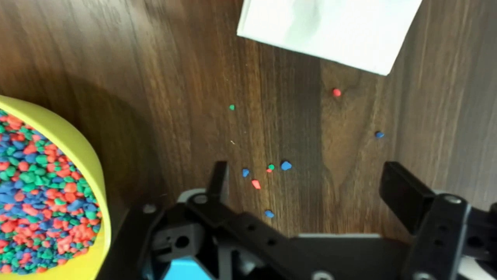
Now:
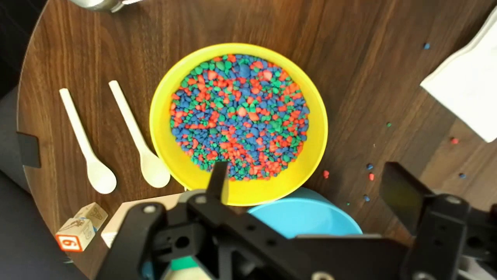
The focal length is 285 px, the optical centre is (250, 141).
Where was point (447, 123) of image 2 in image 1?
[312, 71]
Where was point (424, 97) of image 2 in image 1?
[256, 50]
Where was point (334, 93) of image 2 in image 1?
[129, 94]
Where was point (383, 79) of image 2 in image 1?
[182, 47]
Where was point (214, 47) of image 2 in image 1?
out of view
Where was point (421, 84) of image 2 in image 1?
[239, 33]
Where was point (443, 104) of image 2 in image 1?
[287, 48]
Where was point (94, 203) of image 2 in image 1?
out of view
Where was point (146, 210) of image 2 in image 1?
on the gripper
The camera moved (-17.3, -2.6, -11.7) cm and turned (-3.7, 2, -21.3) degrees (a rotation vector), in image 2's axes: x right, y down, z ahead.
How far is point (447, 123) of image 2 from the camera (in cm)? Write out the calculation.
In image 1: (312, 71)
Lens distortion: small
With the camera's turn undone = (312, 71) rotated by (3.7, -2, 21.3) degrees = (327, 78)
Parallax in x = 327 - 447 = -120 px
Pixels from centre = 327 - 250 = 77 px
Depth = (focal length * move right - pixels from centre * move ahead) / parallax = (285 * (-17.3) - 77 * (-11.7)) / (-120) = (-4930.5 - (-900.9)) / (-120) = -4029.6 / (-120) = 33.6 cm
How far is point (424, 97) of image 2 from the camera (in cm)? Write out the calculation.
In image 1: (256, 50)
Lens distortion: small
With the camera's turn undone = (256, 50) rotated by (3.7, -2, 21.3) degrees = (283, 37)
Parallax in x = 283 - 424 = -141 px
Pixels from centre = 283 - 250 = 33 px
Depth = (focal length * move right - pixels from centre * move ahead) / parallax = (285 * (-17.3) - 33 * (-11.7)) / (-141) = (-4930.5 - (-386.1)) / (-141) = -4544.4 / (-141) = 32.2 cm
